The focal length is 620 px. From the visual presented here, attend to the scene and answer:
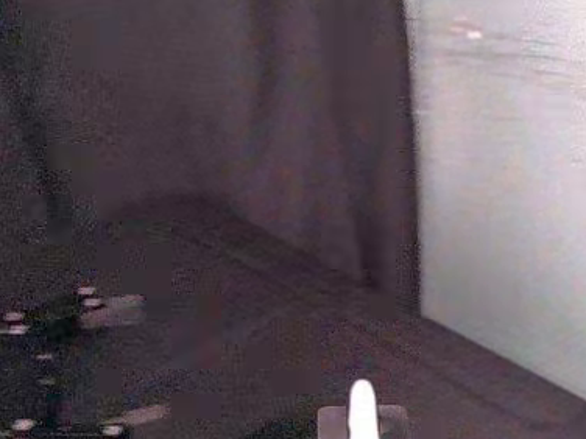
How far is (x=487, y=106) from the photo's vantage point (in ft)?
2.510

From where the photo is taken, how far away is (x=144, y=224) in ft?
2.530

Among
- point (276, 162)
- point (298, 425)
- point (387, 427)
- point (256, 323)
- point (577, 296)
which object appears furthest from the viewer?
point (276, 162)

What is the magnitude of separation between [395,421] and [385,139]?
71.5cm

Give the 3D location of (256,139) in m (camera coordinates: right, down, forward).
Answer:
(-0.050, -0.111, 0.849)

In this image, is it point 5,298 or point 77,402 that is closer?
point 77,402

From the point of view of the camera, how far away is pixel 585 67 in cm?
64.6

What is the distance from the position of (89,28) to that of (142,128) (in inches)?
5.47

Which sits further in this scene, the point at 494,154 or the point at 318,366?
the point at 494,154

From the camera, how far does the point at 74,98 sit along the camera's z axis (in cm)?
74.1

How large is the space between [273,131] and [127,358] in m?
0.411

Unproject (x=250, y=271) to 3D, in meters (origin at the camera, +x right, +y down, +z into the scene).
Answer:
(-0.044, 0.053, 0.639)

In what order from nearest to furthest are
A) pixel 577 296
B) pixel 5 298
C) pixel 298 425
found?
pixel 298 425, pixel 5 298, pixel 577 296

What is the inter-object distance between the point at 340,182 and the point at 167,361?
444mm

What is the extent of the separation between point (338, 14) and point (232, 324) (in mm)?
442

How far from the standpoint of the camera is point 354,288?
587mm

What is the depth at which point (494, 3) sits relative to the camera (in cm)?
70.5

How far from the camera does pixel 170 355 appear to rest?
53.4 cm

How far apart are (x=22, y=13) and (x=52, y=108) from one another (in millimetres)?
112

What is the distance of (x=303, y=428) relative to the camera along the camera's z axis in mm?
442

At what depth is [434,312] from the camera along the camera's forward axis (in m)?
0.983

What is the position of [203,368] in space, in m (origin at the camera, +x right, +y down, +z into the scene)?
(-0.073, 0.122, 0.513)
